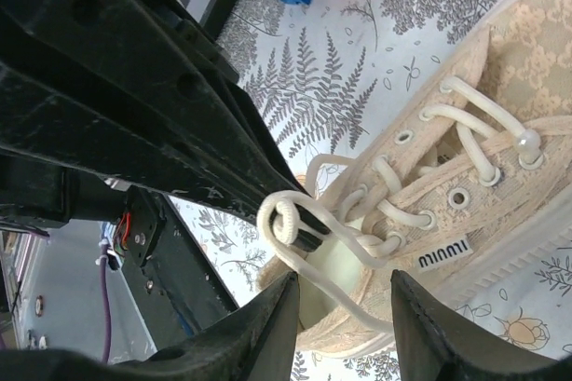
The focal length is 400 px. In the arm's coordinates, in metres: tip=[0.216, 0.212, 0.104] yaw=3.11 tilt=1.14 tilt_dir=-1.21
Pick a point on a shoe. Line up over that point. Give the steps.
Shoe: pixel (514, 134)
Spot straight below the gripper: (462, 276)
Error right in the picture: about 0.051 m
Error up in the picture: about 0.054 m
Picture right, in the arm's axes = (cos(yaw), sin(yaw)) = (cos(3.11), sin(3.11)) = (-1.000, 0.032)
Picture up, in the arm's axes = (-sin(yaw), cos(yaw)) = (-0.032, -1.000)
Move = error right * picture right + error up * picture up = 0.051 * (-1.000, 0.032) + 0.054 * (-0.032, -1.000) = (-0.053, -0.052) m
Target = tip + move = (0.216, 0.212) + (-0.053, -0.052) = (0.163, 0.160) m
Distance to move = sqrt((-0.053)^2 + (-0.052)^2) = 0.074 m
Lined up to begin with (within 0.02 m)? 0.074 >= 0.02, so no
